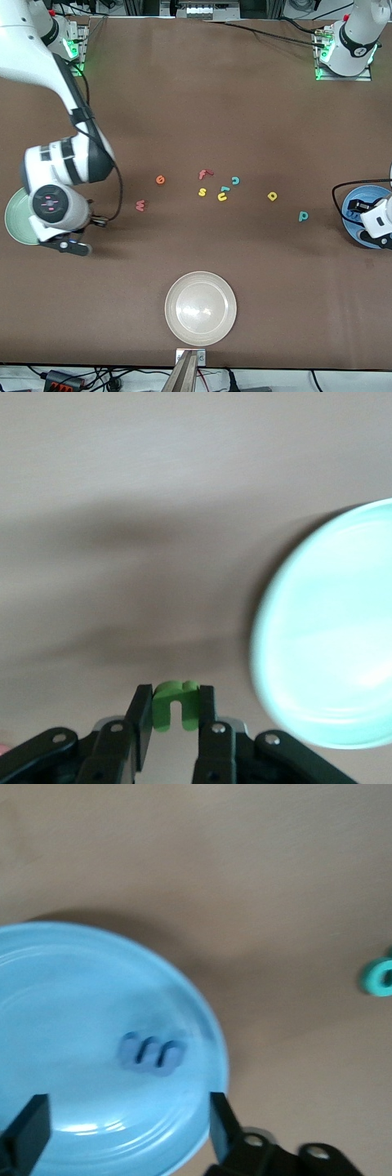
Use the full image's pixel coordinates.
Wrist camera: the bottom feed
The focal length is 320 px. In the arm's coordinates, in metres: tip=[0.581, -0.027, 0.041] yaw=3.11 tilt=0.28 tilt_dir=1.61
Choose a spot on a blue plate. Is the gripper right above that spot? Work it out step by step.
Blue plate: at (8, 1020)
Where the gripper would land: (132, 1059)
Error right in the picture ≈ -0.075 m
Error up in the picture ≈ 0.028 m
Picture right, in the arm's axes = (cos(yaw), sin(yaw)) = (cos(3.11), sin(3.11)) = (-1.000, 0.032)
Picture up, in the arm's axes = (-sin(yaw), cos(yaw)) = (-0.032, -1.000)
Move = error right × picture right + error up × picture up = -0.075 × (-1.000, 0.032) + 0.028 × (-0.032, -1.000) = (0.074, -0.030) m
Goal = tip + move = (0.581, -0.027) + (0.074, -0.030) = (0.655, -0.057) m
Length of the move = √(0.074² + (-0.030)²) = 0.080 m
Lined up (within 0.02 m)? 0.080 ≥ 0.02, so no
